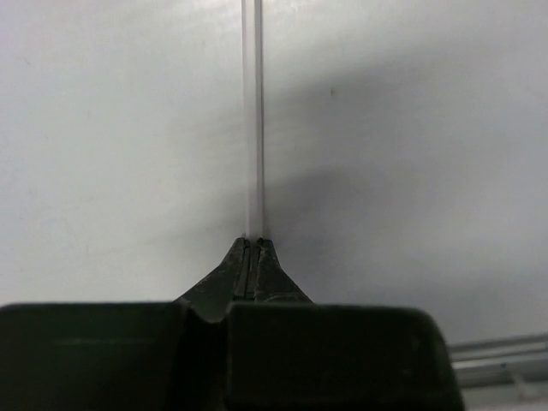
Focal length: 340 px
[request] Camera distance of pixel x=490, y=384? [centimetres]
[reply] Approx. 17.0 centimetres.
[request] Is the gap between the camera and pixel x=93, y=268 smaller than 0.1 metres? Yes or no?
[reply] No.
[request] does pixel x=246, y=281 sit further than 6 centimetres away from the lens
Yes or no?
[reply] Yes.
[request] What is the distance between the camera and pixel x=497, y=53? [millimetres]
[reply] Approx. 109 millimetres.
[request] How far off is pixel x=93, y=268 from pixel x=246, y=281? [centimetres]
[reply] Approx. 10.9 centimetres.
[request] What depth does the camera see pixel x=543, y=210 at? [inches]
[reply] Approx. 5.2 inches.
